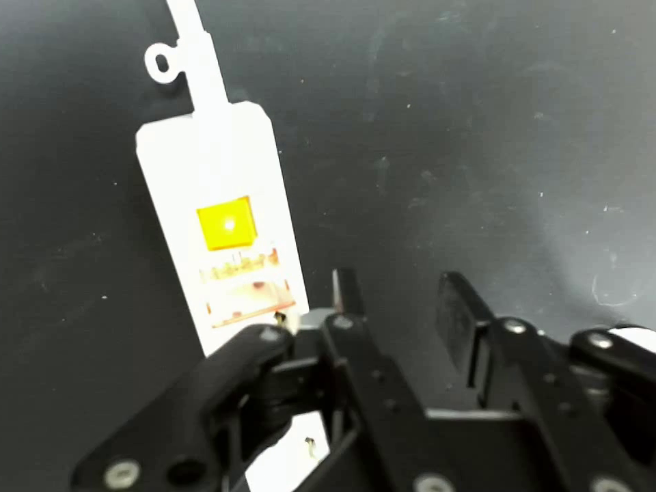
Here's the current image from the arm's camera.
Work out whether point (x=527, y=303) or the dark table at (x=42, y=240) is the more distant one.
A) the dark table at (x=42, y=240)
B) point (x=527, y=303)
B
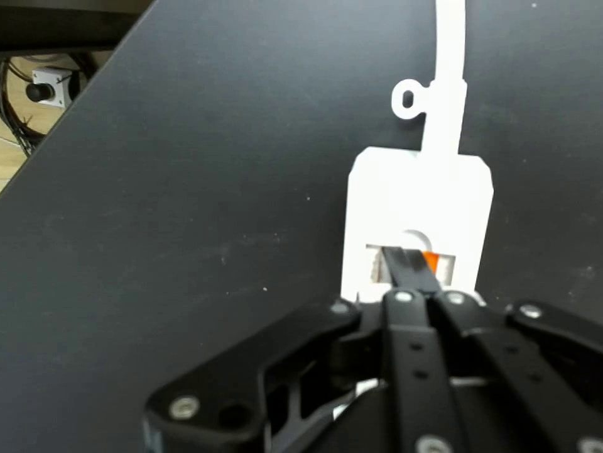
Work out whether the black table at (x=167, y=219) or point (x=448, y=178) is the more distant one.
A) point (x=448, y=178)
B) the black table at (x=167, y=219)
B
